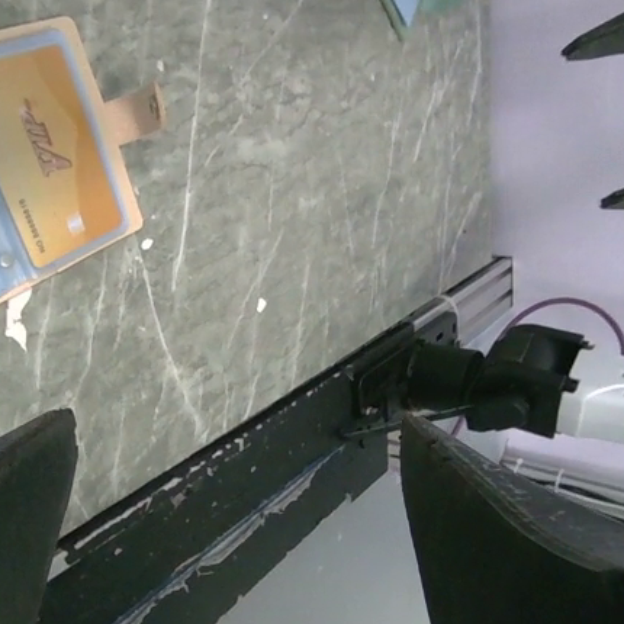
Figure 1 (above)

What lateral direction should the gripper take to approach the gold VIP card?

left

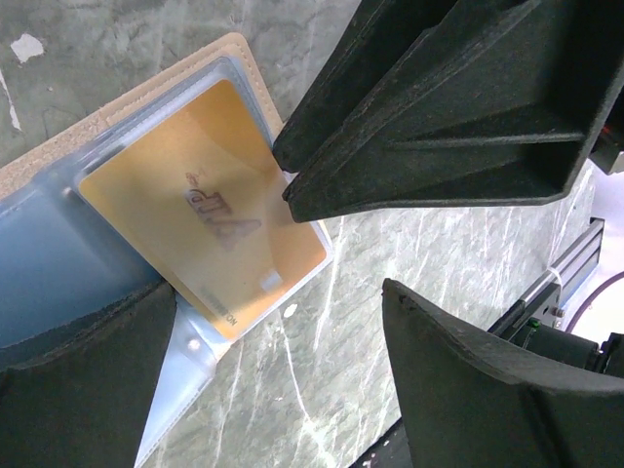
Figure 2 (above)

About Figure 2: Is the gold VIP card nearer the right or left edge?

left

